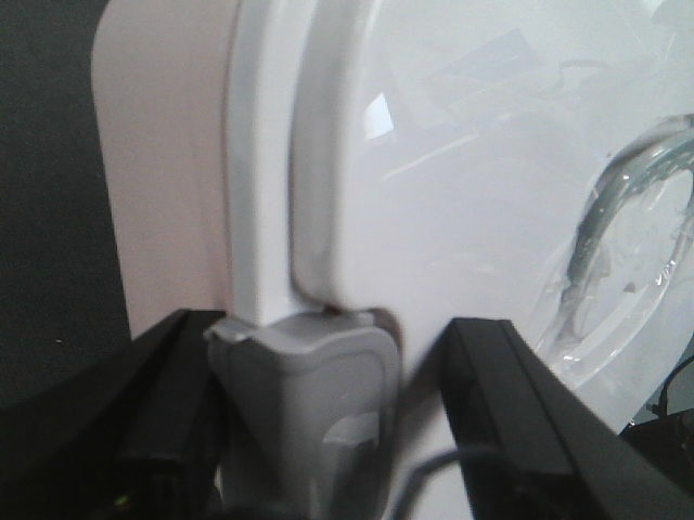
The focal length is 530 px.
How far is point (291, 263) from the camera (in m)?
0.09
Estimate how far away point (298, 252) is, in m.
0.09
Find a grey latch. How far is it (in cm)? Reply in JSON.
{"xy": [309, 379], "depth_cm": 8.4}
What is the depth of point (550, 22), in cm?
10.2
